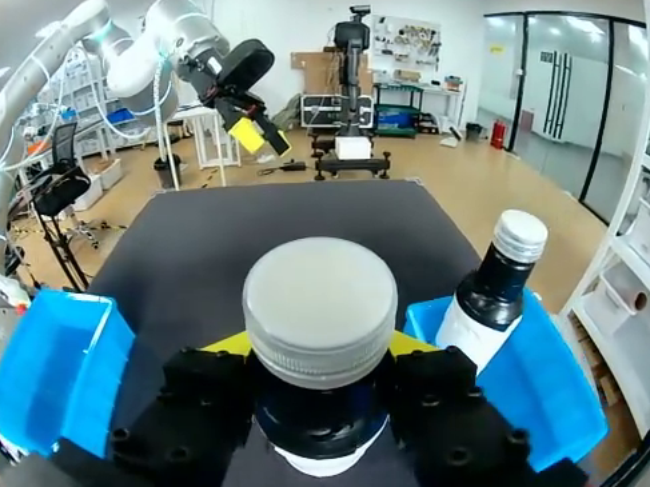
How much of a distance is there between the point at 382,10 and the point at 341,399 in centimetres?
455.6

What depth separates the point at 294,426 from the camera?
0.262ft

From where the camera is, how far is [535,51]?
2306 millimetres

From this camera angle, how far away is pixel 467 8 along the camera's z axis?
283.6 centimetres

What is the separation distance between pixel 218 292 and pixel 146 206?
1.221 feet

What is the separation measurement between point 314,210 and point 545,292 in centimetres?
157.0

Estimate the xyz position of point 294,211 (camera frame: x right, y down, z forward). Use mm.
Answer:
(-61, -64, 560)

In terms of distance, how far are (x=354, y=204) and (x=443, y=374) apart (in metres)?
0.528

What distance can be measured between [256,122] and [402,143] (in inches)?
131.50

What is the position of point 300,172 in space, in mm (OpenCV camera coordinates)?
(-228, -663, 2593)

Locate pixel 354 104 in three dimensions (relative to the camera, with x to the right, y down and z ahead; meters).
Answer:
(0.251, -1.206, 2.241)

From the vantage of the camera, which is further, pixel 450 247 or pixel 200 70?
pixel 450 247

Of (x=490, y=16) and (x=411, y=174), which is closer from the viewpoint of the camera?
(x=411, y=174)

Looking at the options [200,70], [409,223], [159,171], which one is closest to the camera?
[200,70]

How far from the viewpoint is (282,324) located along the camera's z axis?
6.6 cm

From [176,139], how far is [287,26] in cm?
226.8

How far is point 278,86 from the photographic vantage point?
3.585m

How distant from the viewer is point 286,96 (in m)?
3.685

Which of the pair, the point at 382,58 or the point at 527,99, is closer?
the point at 527,99

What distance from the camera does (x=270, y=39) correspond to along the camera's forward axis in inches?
124.88

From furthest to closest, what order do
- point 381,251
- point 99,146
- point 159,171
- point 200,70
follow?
point 99,146, point 159,171, point 381,251, point 200,70

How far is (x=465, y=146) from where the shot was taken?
11.129 ft

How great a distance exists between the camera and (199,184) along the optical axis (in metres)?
2.424
